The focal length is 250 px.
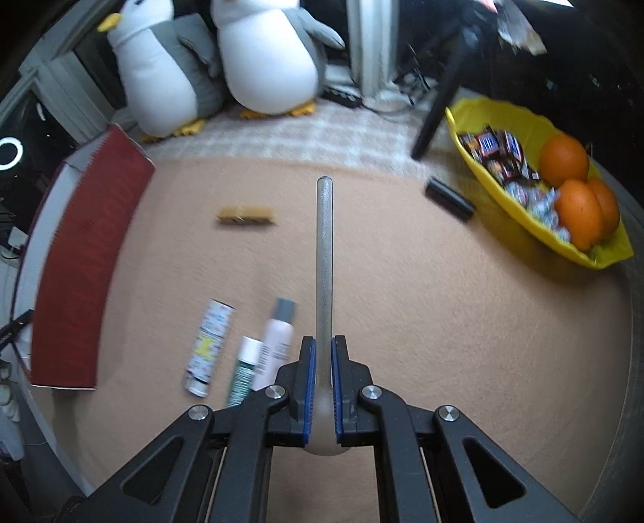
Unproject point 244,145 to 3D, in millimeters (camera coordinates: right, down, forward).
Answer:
(-94, -161, 257)

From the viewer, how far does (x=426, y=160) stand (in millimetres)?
223

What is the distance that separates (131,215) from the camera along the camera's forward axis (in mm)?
244

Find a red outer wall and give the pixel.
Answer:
(85, 265)

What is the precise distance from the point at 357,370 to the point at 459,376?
0.12 meters

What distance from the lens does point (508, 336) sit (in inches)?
6.44

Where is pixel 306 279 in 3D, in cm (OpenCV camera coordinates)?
(-1.3, 0.0, 19.7)

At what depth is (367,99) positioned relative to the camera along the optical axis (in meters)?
0.27

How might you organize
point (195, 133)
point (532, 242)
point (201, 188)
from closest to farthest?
point (532, 242), point (201, 188), point (195, 133)

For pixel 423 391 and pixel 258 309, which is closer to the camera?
pixel 423 391

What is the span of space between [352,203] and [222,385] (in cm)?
19.1

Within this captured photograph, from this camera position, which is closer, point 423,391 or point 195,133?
point 423,391

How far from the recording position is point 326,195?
13.9cm

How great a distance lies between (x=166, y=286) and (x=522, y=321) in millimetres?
334

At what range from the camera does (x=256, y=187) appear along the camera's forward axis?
0.760 feet

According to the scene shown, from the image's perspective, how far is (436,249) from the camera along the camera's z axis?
19.3 centimetres

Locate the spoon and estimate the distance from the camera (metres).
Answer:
(325, 257), 0.131 metres

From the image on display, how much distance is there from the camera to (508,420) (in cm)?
14.1

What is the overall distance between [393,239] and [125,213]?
0.31 meters
